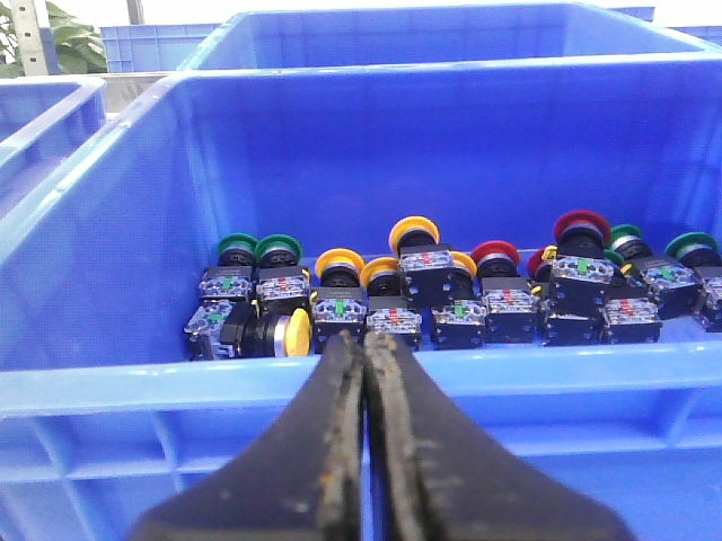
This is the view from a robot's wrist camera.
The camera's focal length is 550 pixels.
distance point (556, 516) and point (38, 271)
(in m) Number only.
0.207
What's the depth to point (38, 271) (m)? Number only.
0.210
depth of point (531, 370)
(in m) Number only.
0.140
camera to point (556, 516) distance pls
(in m) Number only.
0.061
So how far away from us is point (366, 282) in this picture (m)? Number only.
0.412
How much farther off is point (364, 204) than point (617, 429) (m)? Number only.
0.295
From where this photo was taken, how far away is point (238, 32) (m)? Number only.
0.618
How far are point (364, 204) and point (238, 32) from each other (m)? Number only.
0.297
